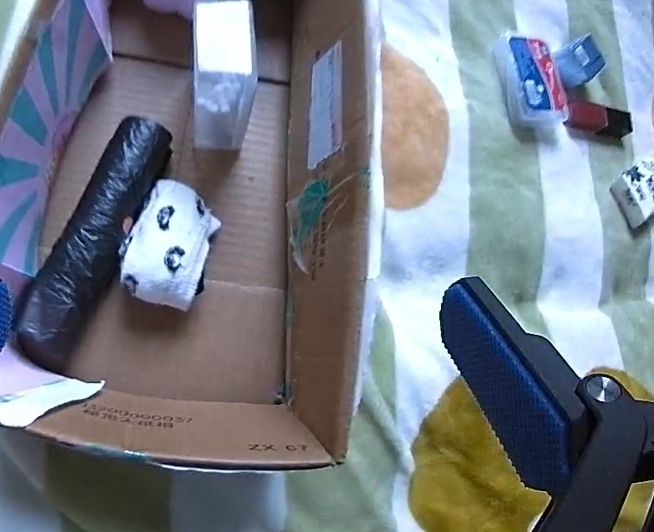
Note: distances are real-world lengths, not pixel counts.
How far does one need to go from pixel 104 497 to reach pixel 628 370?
373 millimetres

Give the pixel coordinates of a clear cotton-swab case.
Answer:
(224, 74)

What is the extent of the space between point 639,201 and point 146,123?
39.9 centimetres

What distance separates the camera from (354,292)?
0.720 ft

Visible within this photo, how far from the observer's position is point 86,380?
257mm

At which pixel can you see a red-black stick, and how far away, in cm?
(598,121), 40.2 cm

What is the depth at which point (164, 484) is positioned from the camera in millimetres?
261

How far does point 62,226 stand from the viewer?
267mm

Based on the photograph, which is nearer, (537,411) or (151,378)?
(537,411)

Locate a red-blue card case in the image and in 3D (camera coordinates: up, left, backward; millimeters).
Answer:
[532,78], at (137, -169, -368)

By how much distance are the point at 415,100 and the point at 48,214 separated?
10.20 inches

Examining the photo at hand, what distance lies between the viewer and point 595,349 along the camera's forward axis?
35.9cm

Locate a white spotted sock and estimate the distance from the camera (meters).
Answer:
[168,245], 0.252 meters

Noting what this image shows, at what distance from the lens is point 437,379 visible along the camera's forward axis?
315mm

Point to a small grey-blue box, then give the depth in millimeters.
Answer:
(584, 59), 383 millimeters

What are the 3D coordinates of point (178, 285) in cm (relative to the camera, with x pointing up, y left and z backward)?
(-1.1, 7.4, -25.3)

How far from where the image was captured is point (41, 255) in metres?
0.260

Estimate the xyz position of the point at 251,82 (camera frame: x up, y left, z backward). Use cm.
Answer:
(8.9, 3.6, -23.6)

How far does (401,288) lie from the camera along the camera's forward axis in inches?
13.51

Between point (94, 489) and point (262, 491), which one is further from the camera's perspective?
point (262, 491)

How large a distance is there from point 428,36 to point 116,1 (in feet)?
0.788

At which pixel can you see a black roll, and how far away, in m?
[95,245], 0.250 m
